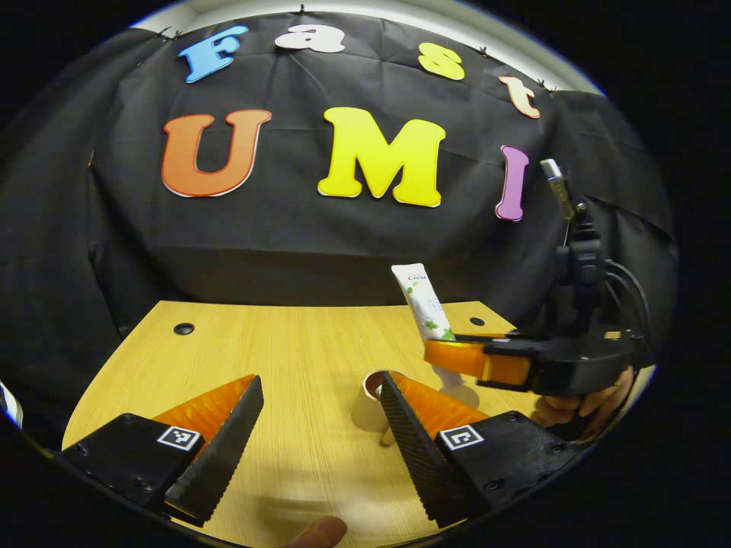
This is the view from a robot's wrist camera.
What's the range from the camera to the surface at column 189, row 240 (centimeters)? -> The surface at column 189, row 240 sits about 48.4 cm away.
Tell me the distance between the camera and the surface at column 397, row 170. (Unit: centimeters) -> About 59.5 cm.
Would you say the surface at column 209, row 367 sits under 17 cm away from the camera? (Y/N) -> N
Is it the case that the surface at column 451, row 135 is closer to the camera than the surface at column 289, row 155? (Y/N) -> N
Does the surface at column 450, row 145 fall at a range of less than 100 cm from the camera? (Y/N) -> Y
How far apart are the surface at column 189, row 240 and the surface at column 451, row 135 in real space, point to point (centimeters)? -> Roughly 81.8 cm.
